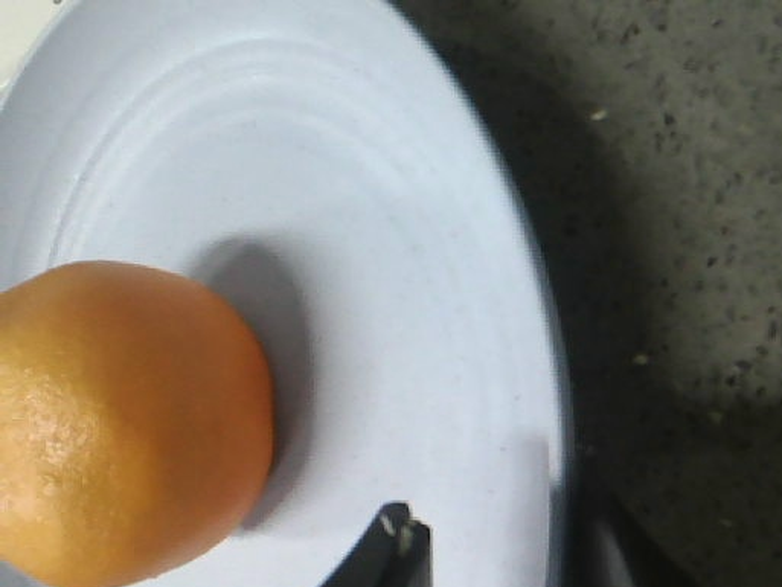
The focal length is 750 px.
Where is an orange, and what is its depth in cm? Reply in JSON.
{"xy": [137, 435], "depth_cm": 14.2}
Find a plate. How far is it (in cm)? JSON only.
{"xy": [285, 153], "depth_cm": 18.0}
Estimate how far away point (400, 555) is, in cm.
9.4
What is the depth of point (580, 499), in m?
0.111
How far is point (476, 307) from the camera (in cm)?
14.6
